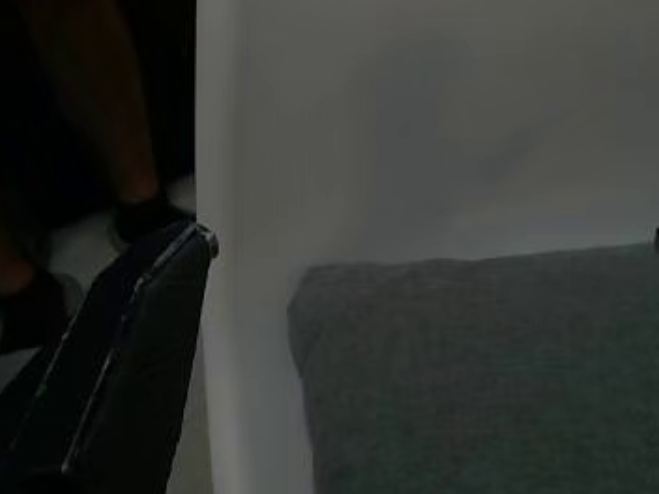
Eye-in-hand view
> dist pixel (571, 356) to the pillow at (562, 433)? Give it in centimetres. Digits only.
4.0
> I'd like to know which is nearer the camera: pixel (345, 257) or the pillow at (562, 433).
pillow at (562, 433)
> what is distance between pixel (440, 339) and pixel (618, 111)
Give it in centimetres. Digits only.
18.1
> How far are pixel (87, 416) and pixel (223, 438) from each other? Give it in centimetres. Digits only.
33.7
> In this image, is pixel (571, 356) over 71cm away from the camera? Reply YES or NO.
NO
> What is the true 3D distance from pixel (42, 10) to pixel (345, 257)? Give it in centimetres. Digits only.
53.4
